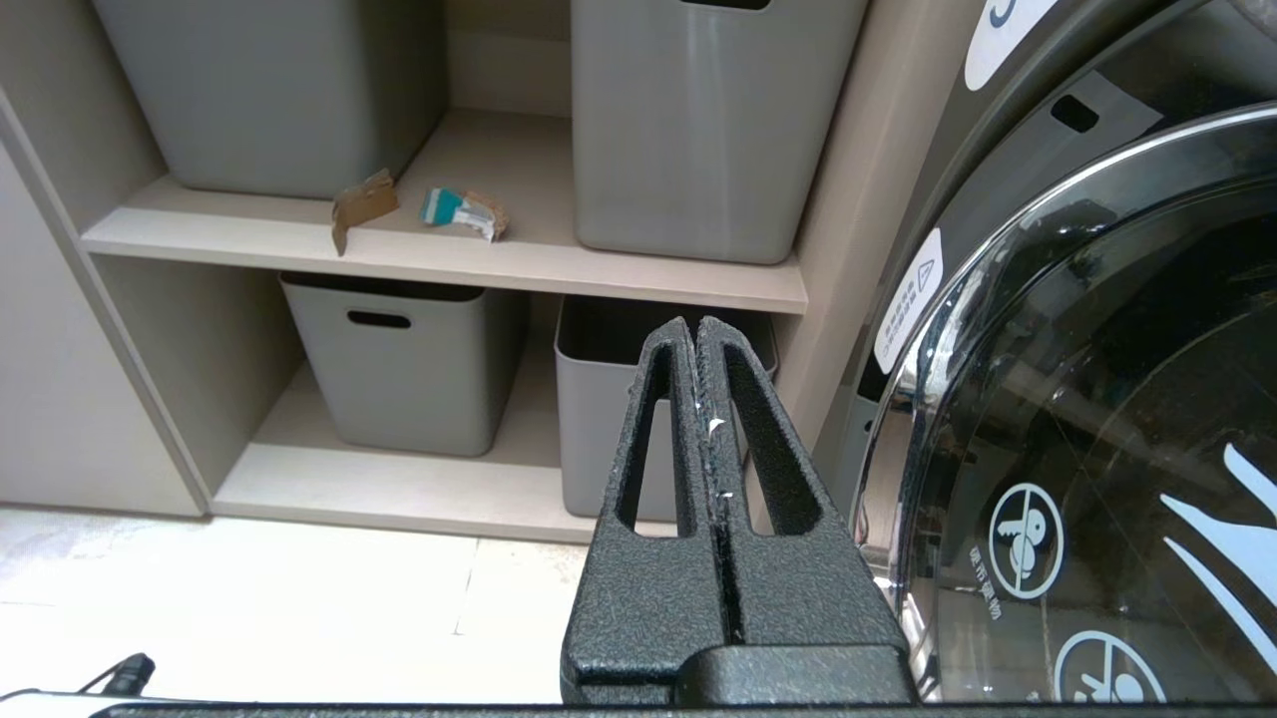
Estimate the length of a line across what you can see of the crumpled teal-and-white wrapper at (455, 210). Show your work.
Real size: about 9.2 cm
Opposite edges: (425, 202), (504, 223)
Apparent size = sqrt((504 - 425)^2 + (223 - 202)^2) = 82 px
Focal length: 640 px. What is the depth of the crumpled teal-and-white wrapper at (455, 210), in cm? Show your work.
Distance = focal length * real size / apparent size = 640 * 9.2 / 82 = 71.8 cm
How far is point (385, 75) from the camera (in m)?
0.72
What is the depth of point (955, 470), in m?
0.38
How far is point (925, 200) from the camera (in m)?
0.45
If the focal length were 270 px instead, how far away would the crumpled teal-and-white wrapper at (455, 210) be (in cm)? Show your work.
Distance = focal length * real size / apparent size = 270 * 9.2 / 82 = 30.3 cm
